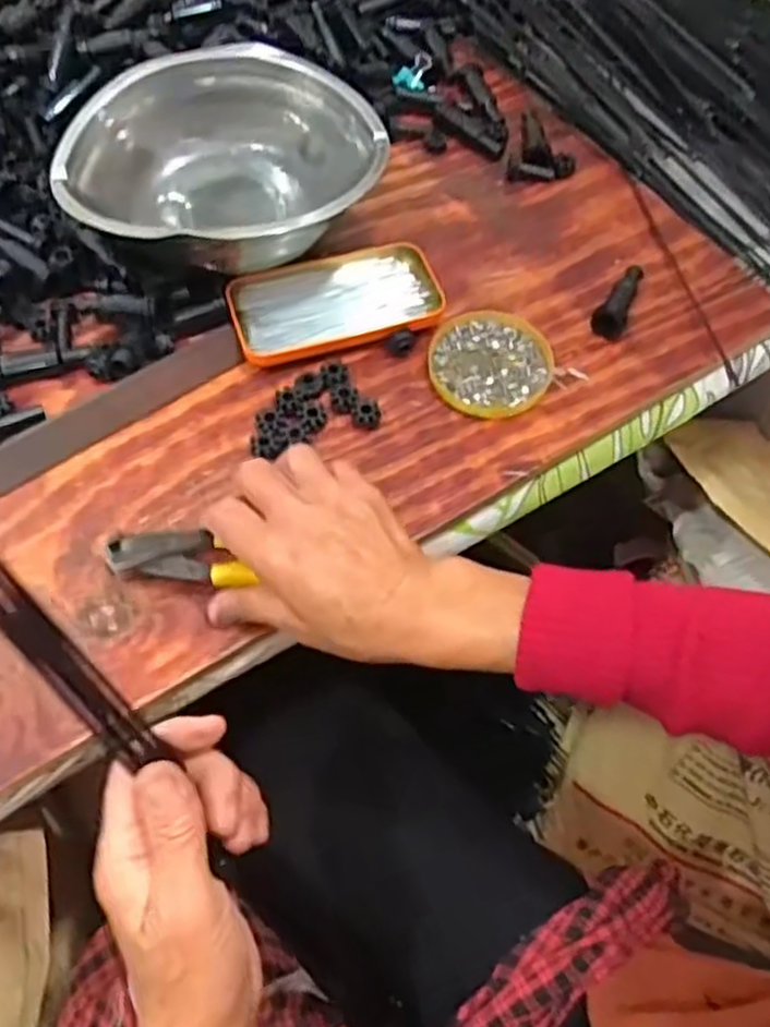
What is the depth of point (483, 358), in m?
0.551
